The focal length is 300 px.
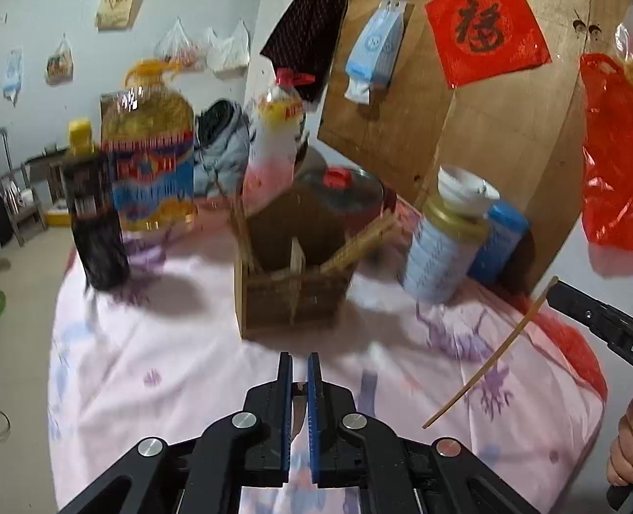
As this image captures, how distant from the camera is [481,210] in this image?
44.7 cm

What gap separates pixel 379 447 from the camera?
0.064 metres

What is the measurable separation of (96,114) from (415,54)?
2.232m

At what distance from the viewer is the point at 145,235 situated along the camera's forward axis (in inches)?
18.78

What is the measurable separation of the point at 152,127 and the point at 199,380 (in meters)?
0.376

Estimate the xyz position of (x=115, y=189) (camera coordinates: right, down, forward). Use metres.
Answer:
(-0.331, -0.122, 0.416)

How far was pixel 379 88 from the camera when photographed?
0.915m

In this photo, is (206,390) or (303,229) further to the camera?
(303,229)

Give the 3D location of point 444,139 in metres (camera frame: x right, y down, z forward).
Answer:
(0.367, -0.343, 0.767)

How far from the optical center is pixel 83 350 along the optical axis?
305 millimetres

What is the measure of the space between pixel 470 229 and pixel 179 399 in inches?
19.32

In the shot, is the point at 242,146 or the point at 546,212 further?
the point at 242,146

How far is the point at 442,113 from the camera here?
75.1 cm

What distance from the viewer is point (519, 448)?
0.316 metres

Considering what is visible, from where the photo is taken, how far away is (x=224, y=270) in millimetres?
496

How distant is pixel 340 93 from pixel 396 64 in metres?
0.336

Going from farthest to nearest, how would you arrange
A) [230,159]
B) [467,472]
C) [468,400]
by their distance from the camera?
1. [230,159]
2. [468,400]
3. [467,472]

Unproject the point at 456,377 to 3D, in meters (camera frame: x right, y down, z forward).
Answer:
(0.226, 0.185, 0.416)

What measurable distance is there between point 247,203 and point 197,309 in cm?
27.9

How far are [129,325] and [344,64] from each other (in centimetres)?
120.7

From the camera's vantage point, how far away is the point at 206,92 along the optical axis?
6.808 ft

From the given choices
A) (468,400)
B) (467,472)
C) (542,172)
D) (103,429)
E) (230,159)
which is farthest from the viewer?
(230,159)

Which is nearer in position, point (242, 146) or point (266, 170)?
point (266, 170)
